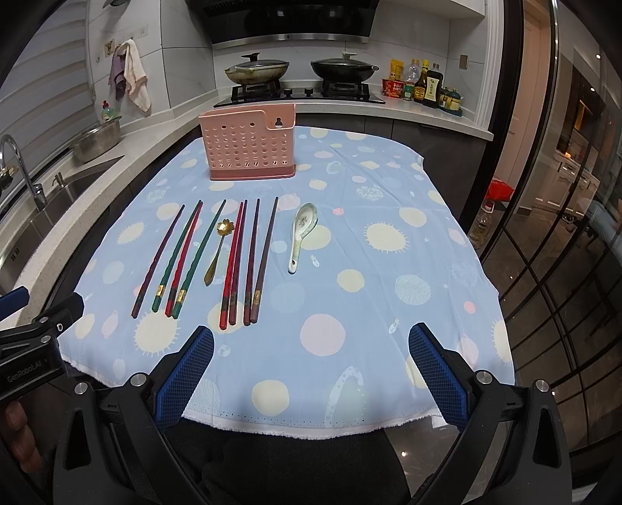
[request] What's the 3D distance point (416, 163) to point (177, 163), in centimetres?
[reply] 64.2 centimetres
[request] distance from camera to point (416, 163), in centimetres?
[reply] 55.1 centimetres
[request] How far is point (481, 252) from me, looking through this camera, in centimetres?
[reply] 135.7 centimetres
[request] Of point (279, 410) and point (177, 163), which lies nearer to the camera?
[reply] Point (279, 410)
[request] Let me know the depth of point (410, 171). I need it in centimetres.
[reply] 50.7 centimetres
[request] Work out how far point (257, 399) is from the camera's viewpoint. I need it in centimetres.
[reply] 19.1 centimetres
